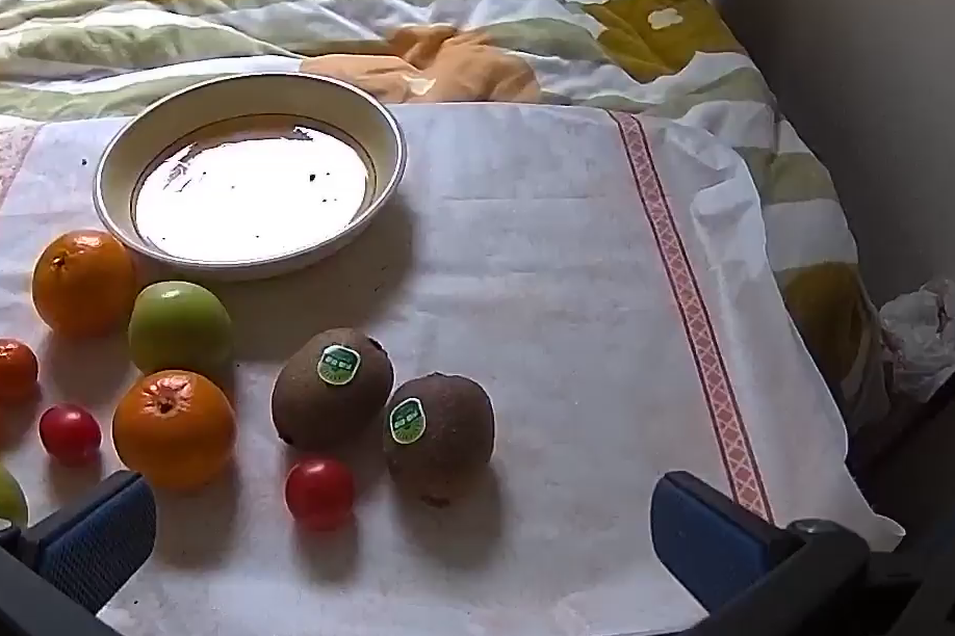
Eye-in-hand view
Suppose someone exchanges the positions of the small red fruit seen at (319, 493) and the big orange seen at (175, 423); where would the big orange seen at (175, 423) sit relative to the small red fruit seen at (319, 493) in the photo, left or right?
Right
After a 180-degree roll of the camera about its lens axis, is the big orange seen at (175, 423) pictured to the left or right of the small red fruit seen at (319, 493)?
Right
